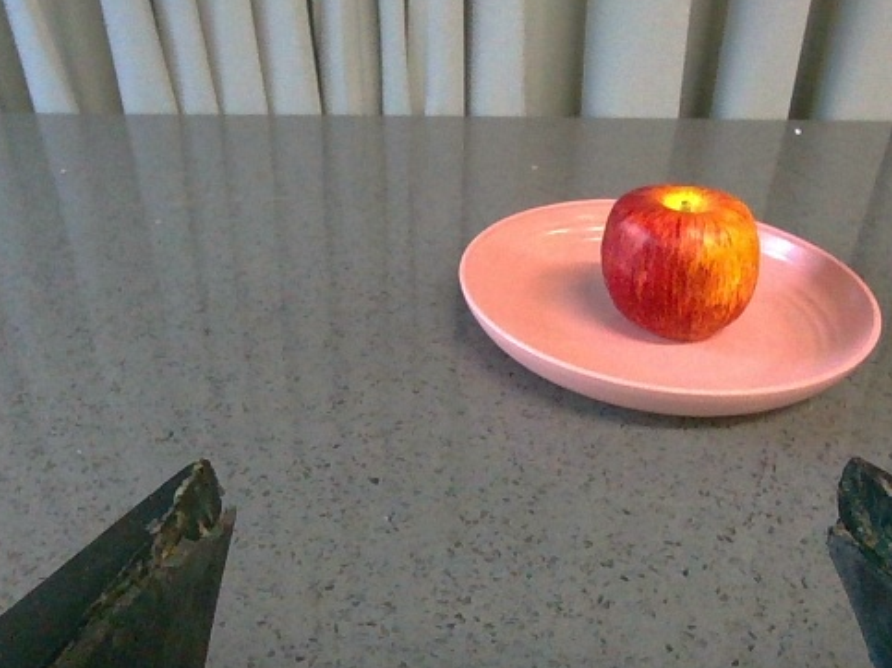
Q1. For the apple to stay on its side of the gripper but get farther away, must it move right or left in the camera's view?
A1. right

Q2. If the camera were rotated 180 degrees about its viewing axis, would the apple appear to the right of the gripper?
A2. no

